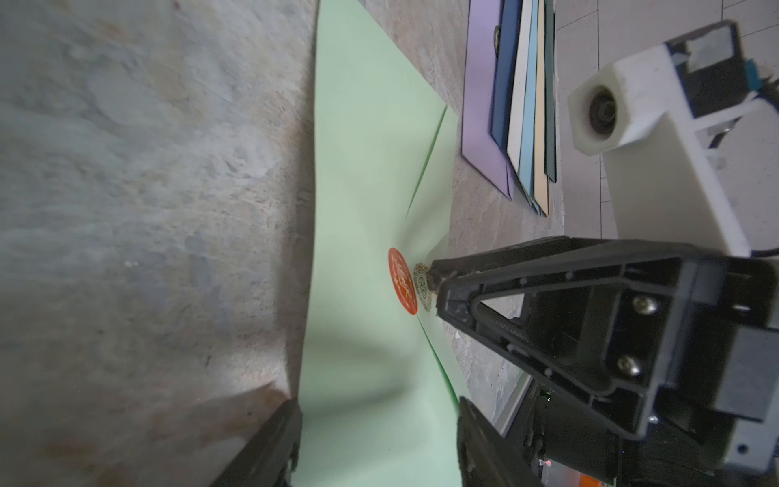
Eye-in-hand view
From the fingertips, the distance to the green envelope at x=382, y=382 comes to 0.024 meters.
